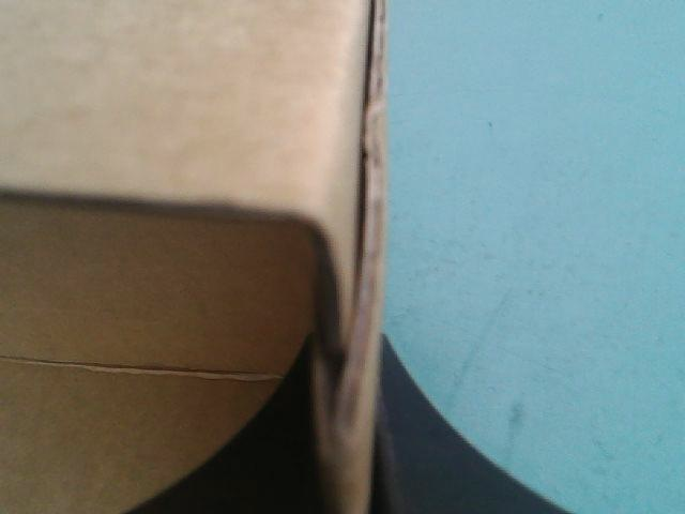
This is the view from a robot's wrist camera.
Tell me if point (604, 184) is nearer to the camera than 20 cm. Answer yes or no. No.
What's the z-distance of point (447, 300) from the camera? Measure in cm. About 26.0 cm.
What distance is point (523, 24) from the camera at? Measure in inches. About 11.3 in.
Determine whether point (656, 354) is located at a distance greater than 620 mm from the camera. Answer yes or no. No.
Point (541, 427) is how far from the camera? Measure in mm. About 250 mm.
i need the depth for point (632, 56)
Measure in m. About 0.284 m.
